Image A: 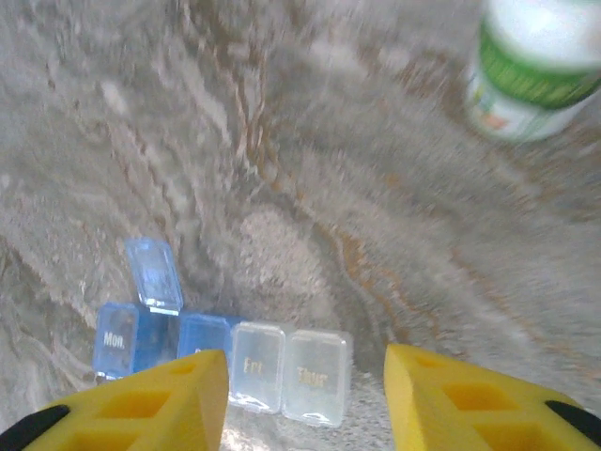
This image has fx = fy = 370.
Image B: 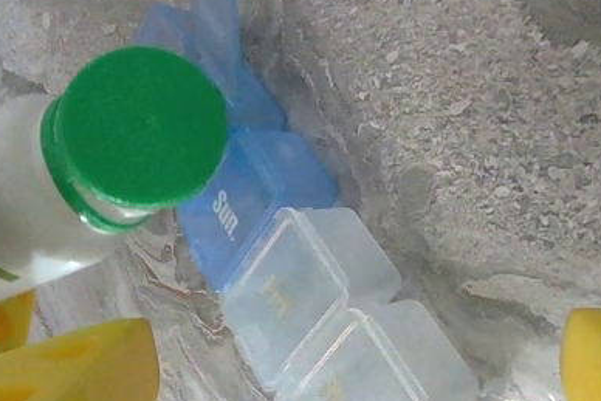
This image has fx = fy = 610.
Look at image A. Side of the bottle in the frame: right.
